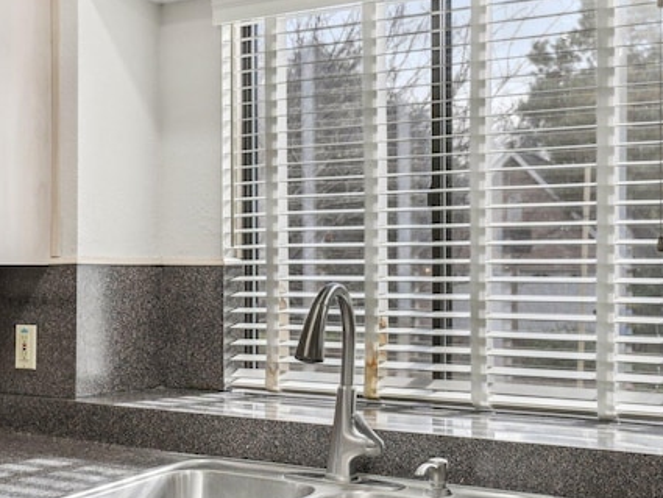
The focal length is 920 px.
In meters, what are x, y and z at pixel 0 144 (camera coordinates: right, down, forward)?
(-0.81, -0.26, 2.25)

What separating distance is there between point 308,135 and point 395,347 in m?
0.62

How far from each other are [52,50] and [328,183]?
2.62ft

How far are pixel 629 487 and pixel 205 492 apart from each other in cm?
89

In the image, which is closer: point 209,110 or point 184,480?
point 184,480

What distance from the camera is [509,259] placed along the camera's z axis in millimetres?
2160

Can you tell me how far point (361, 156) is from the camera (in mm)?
2401

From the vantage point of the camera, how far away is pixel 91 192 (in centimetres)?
241

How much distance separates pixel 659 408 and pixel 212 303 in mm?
1186

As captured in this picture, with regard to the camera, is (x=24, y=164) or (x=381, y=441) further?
(x=24, y=164)

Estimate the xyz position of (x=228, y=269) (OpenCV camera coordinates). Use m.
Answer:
(-0.28, 0.06, 2.53)

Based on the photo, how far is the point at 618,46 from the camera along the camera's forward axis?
6.63 feet

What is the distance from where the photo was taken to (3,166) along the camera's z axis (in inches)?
88.8

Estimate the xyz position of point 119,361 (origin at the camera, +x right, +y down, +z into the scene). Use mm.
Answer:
(-573, 303, 2480)

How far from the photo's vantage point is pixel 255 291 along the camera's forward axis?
2555 mm

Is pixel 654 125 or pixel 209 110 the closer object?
pixel 654 125

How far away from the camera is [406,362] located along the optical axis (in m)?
2.31

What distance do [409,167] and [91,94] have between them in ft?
2.80

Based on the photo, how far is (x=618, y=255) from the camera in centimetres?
204

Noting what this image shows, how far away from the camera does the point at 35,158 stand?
235 cm

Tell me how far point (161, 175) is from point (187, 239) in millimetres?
207
